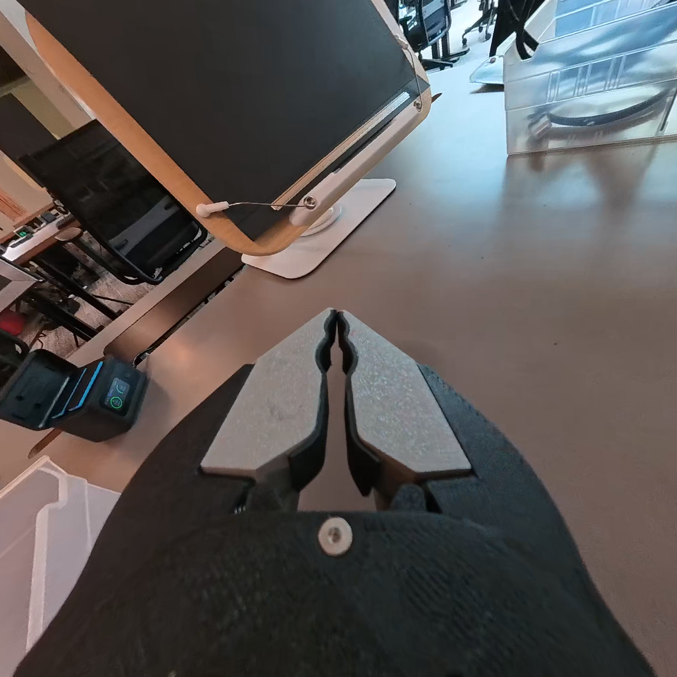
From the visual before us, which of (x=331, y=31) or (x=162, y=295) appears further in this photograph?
(x=162, y=295)

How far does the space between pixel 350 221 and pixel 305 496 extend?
33.7 cm

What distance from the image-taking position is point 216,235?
0.243 meters

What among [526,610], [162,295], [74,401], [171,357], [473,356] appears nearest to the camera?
[526,610]

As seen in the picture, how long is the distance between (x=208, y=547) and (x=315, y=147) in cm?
30.8

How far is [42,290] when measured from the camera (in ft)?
7.990

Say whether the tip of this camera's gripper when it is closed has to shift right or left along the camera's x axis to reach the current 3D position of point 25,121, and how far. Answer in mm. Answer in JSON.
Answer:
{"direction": "left", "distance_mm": 1938}

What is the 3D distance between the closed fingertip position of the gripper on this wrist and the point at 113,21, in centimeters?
28.5

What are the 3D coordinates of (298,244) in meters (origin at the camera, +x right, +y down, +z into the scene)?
(-0.058, -0.135, 0.408)

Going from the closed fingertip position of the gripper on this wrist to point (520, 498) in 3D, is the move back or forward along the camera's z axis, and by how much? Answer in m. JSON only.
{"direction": "back", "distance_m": 0.093}

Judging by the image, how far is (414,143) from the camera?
485 millimetres

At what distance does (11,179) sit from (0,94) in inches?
132.62

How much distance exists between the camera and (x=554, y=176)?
0.987ft

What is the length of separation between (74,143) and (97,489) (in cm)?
160.7

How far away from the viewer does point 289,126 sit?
0.259m

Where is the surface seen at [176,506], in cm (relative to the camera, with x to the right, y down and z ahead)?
(-3.3, 3.4, 5.8)

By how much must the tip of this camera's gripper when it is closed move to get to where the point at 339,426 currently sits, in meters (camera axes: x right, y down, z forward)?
(0.001, 0.081, 0.061)

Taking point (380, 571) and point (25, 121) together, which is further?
point (25, 121)

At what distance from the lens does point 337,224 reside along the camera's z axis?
1.320 feet

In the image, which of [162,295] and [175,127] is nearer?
[175,127]

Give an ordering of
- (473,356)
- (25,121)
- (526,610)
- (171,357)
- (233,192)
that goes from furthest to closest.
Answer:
(25,121), (171,357), (233,192), (473,356), (526,610)

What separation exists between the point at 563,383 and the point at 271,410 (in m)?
0.187

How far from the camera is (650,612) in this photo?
4.52 inches

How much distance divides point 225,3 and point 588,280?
380 millimetres

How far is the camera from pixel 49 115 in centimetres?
495.4

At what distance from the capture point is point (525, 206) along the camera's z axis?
28.9cm

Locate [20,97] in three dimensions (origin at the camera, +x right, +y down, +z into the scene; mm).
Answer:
(-5353, -4057, 4789)
